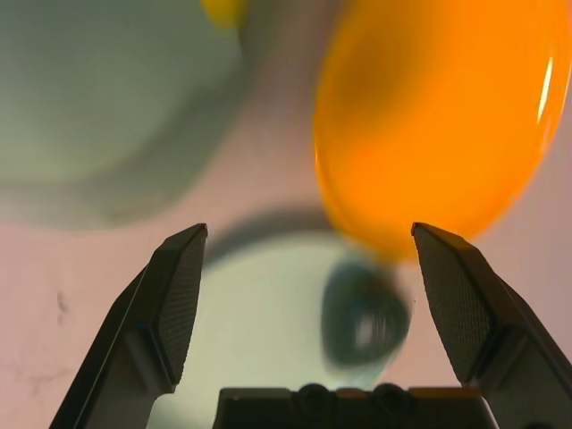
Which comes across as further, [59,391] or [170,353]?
[59,391]

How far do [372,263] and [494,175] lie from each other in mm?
113

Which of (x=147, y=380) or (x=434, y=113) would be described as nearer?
(x=147, y=380)

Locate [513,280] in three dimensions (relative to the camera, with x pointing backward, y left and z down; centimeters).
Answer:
(-31.5, -21.0, 6.0)

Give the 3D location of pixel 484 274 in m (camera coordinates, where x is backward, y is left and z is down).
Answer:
(-0.089, -0.052, 0.015)

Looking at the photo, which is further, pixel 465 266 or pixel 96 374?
pixel 465 266

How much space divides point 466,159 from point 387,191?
6.4 cm

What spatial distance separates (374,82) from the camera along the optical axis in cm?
20.2

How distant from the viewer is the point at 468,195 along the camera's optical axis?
258 mm

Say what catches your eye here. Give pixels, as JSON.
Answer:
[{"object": "avocado", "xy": [364, 324]}]

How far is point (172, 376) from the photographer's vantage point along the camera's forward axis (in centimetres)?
8.8

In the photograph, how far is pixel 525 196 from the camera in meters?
0.280

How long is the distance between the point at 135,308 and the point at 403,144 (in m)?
0.193

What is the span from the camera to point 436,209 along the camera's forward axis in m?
0.253

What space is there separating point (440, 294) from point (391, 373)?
242 mm

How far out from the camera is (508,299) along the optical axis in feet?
0.266

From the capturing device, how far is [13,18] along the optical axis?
13.9 centimetres

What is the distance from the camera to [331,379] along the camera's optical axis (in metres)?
0.285
